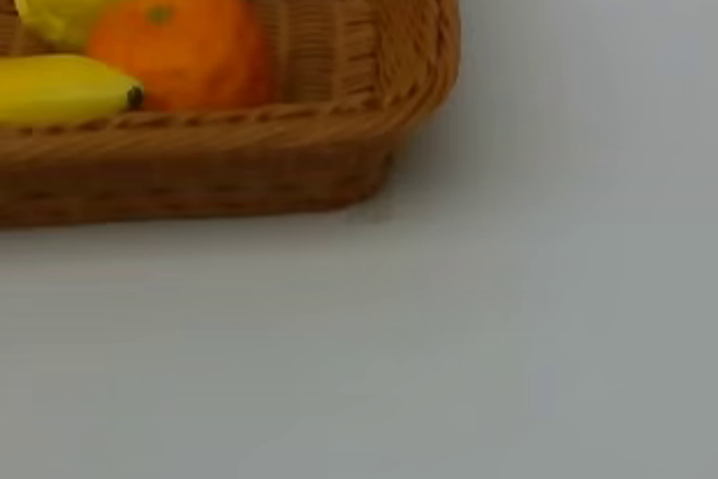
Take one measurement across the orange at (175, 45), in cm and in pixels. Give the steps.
True size ≈ 7.0 cm
Opposite edges: (89, 45), (269, 45)
Size in the image = 269 − 89 = 180 px
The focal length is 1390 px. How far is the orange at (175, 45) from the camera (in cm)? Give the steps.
Distance = focal length × true size / size in the image = 1390 × 7.0 / 180 = 54.1 cm
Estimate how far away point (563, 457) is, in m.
0.467
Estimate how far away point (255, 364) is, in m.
0.511
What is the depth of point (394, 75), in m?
0.572
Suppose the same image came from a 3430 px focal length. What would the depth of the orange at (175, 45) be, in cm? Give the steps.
Distance = focal length × true size / size in the image = 3430 × 7.0 / 180 = 133.4 cm
